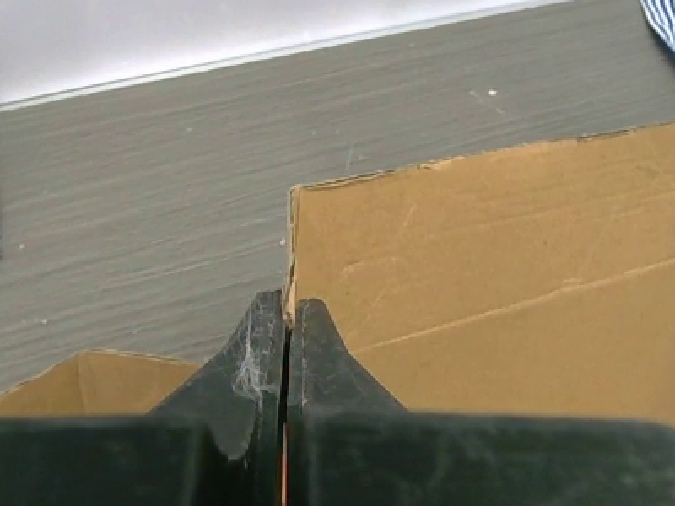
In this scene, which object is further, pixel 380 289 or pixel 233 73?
pixel 233 73

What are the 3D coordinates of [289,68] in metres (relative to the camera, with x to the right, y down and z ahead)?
(-0.047, -0.178, 0.629)

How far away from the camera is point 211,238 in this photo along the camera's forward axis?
1.681 ft

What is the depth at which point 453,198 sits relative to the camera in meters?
0.194

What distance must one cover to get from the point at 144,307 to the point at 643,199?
1.138 feet

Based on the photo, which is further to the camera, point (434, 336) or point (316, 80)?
point (316, 80)

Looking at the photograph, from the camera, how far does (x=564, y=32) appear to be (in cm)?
68.9

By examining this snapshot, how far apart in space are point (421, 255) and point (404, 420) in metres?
0.164

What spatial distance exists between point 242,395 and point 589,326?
7.94 inches

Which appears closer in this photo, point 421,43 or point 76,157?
point 76,157

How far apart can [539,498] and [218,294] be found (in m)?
0.462

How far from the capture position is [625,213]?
236 millimetres

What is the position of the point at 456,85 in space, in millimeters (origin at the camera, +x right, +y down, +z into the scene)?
(112, -160, 631)

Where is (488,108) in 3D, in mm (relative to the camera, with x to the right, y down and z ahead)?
(138, -134, 617)

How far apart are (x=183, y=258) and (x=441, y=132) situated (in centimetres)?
25.7

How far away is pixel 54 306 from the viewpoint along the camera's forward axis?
0.468m

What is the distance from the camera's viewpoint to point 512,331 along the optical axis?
0.779 feet

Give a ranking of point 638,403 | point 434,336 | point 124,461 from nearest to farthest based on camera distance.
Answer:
point 124,461 < point 434,336 < point 638,403

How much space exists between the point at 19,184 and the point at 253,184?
194 millimetres

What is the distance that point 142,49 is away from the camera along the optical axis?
601 millimetres

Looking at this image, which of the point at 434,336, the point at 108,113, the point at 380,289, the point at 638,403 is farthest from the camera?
the point at 108,113

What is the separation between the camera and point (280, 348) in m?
0.111

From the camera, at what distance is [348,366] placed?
0.103 m
